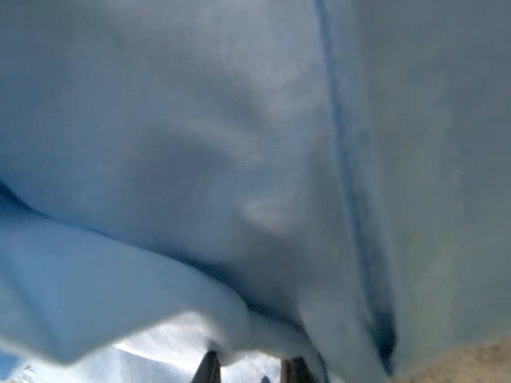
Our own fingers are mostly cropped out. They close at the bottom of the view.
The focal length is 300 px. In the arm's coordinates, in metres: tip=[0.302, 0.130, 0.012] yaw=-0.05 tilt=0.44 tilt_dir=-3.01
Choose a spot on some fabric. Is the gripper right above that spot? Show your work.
Fabric: pixel (154, 146)
Spot straight below the gripper: (249, 360)
Error right in the image: about -0.019 m
Error up in the image: about 0.067 m
Image right, in the arm's axes = (cos(yaw), sin(yaw)) = (cos(-0.05), sin(-0.05)) = (0.999, -0.050)
Image up, in the arm's axes = (-sin(yaw), cos(yaw)) = (0.050, 0.999)
Move = error right * image right + error up * image up = -0.019 * (0.999, -0.050) + 0.067 * (0.050, 0.999) = (-0.016, 0.068) m
Target = tip + move = (0.302, 0.130) + (-0.016, 0.068) = (0.286, 0.198) m
Distance to move = sqrt((-0.016)^2 + 0.068^2) = 0.070 m
Lined up (within 0.02 m)? 0.070 >= 0.02, so no
